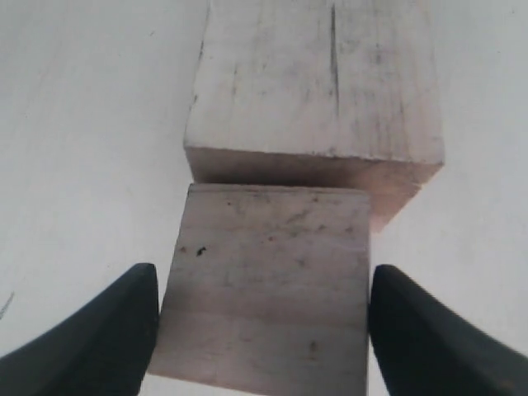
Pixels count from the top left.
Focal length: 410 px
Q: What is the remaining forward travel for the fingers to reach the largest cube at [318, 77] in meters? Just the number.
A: 0.030
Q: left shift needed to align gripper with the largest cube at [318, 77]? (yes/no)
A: no
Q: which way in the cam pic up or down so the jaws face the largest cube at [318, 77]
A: up
